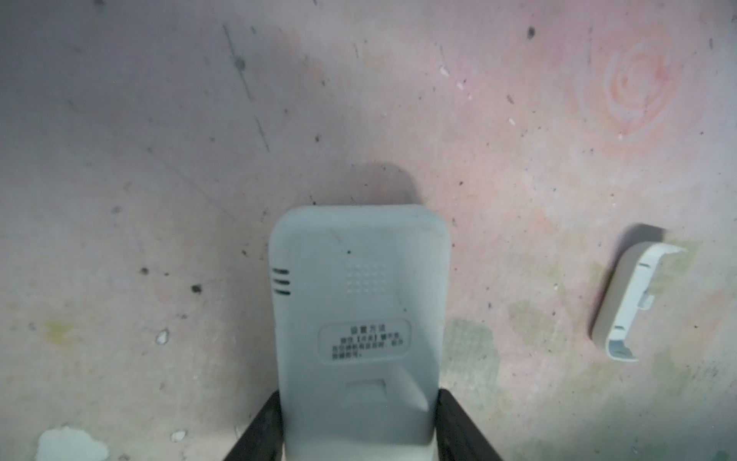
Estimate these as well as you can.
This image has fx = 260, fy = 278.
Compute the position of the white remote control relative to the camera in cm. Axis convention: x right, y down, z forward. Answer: [0.0, 0.9, 7.1]
